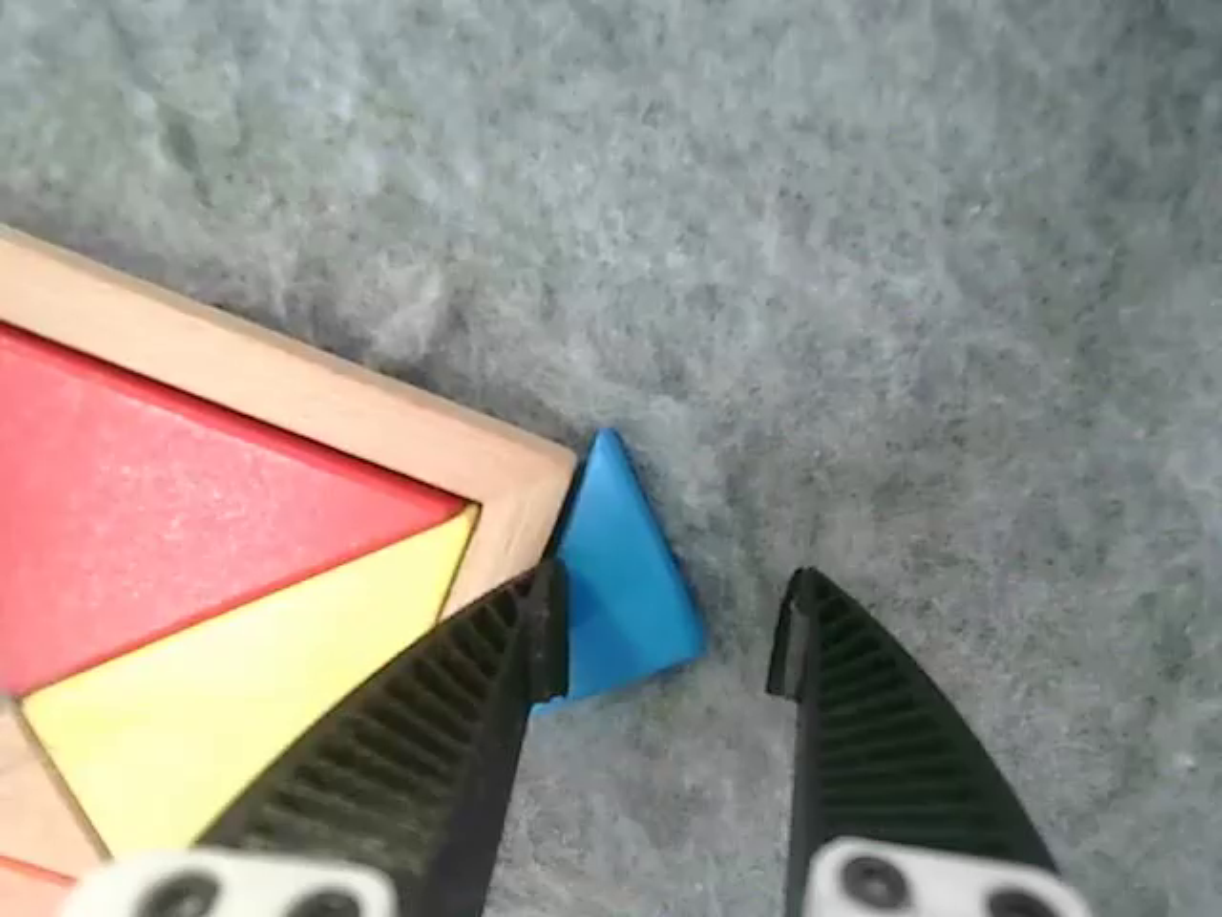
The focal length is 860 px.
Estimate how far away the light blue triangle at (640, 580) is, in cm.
11.8
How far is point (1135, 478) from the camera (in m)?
0.13
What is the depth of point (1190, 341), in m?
0.12
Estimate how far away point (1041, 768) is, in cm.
13.7
